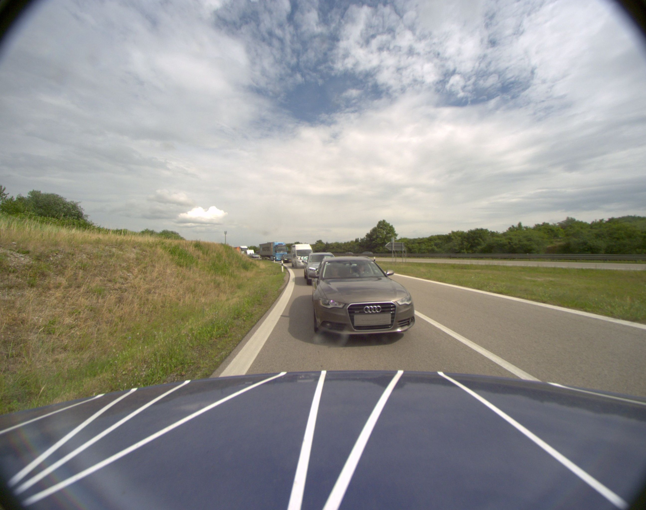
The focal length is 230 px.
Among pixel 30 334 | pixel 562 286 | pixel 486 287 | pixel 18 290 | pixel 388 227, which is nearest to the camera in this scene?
pixel 30 334

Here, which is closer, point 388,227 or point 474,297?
point 474,297

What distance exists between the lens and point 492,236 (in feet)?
178

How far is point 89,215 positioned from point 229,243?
4888 cm

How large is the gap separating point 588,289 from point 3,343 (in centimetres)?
2030

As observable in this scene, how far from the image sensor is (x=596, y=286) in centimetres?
1189

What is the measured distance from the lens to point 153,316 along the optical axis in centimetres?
699

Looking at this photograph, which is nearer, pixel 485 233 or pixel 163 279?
pixel 163 279

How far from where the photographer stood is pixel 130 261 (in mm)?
9291

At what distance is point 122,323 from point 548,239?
61627 mm

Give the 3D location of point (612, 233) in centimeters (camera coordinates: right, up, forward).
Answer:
(4813, 392, 3783)

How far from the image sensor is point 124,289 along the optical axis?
23.9 feet

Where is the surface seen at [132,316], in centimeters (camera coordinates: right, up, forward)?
(-544, -166, 645)

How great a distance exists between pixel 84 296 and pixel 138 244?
22.3ft

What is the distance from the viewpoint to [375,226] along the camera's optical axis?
7593cm

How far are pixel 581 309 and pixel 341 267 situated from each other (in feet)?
20.9

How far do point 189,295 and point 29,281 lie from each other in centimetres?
423

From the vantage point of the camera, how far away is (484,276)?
1698 centimetres

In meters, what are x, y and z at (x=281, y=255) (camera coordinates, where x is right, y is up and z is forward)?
(-8.66, 0.39, 46.30)

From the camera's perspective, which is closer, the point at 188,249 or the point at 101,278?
the point at 101,278

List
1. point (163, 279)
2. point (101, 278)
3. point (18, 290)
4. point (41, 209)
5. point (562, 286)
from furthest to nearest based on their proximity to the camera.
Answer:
point (41, 209) → point (562, 286) → point (163, 279) → point (101, 278) → point (18, 290)

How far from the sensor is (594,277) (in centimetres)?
1529

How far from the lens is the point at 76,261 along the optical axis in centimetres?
724
